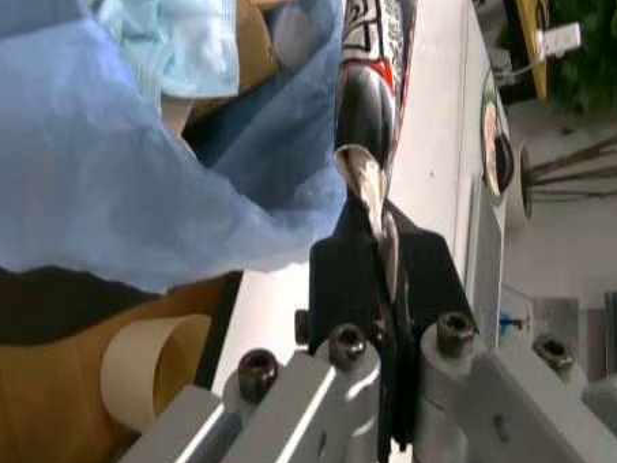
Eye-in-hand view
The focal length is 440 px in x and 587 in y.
The range from the camera to the pale-blue tissue near (185,21) is 26.9 cm.
Looking at point (501,142) and point (478,207), what sits nearer the lens is point (478,207).
The camera is separated from point (407,199) by 66.9 cm.
The 3D distance between point (501,142) and the pale-blue tissue near (185,21) comes to 99.3 cm.
The direct distance between point (61,405) and point (407,199) works out to 83.8 cm.
Of the two, point (61,405) and point (534,185), the farther is point (534,185).
